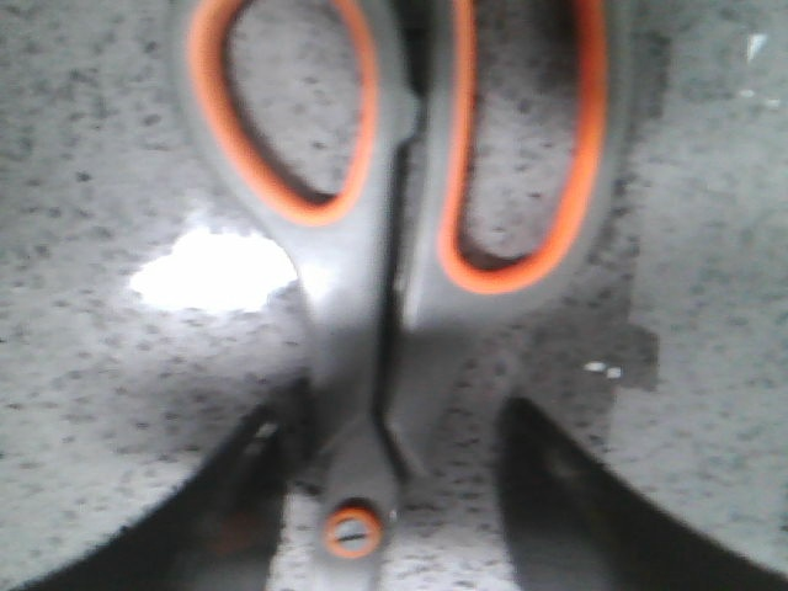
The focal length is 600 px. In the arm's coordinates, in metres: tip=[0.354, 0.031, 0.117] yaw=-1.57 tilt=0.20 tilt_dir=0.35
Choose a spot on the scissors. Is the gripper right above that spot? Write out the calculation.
Scissors: at (398, 313)
Spot straight below the gripper: (402, 444)
Error right in the picture ≈ 0.000 m
Error up in the picture ≈ 0.027 m
Picture right, in the arm's axes = (cos(yaw), sin(yaw)) = (cos(-1.57), sin(-1.57)) = (0.001, -1.000)
Picture up, in the arm's axes = (-sin(yaw), cos(yaw)) = (1.000, 0.001)
Move = error right * picture right + error up * picture up = 0.000 * (0.001, -1.000) + 0.027 * (1.000, 0.001) = (0.027, 0.000) m
New position = tip + move = (0.354, 0.031) + (0.027, 0.000) = (0.381, 0.031) m
Length of the move = sqrt(0.027^2 + 0.000^2) = 0.027 m
Lined up (within 0.02 m)? 0.027 >= 0.02, so no
